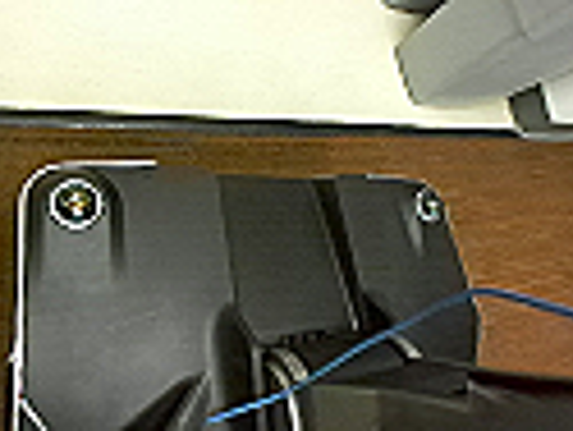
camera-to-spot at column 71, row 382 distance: 410 mm
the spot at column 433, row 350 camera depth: 623 mm
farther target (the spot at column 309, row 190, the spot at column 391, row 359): the spot at column 309, row 190
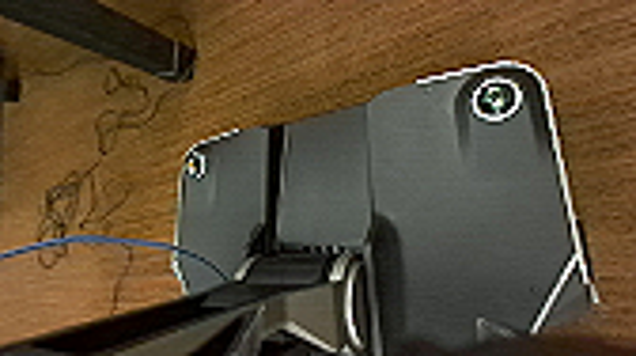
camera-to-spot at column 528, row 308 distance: 383 mm
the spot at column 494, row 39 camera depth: 522 mm
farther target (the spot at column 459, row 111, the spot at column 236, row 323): the spot at column 459, row 111
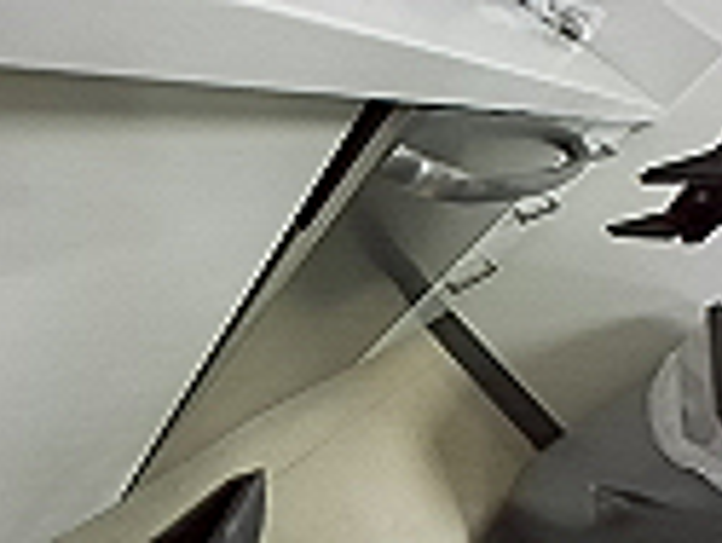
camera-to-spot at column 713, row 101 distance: 1191 mm
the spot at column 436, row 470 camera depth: 1319 mm
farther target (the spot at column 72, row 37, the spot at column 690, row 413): the spot at column 690, row 413
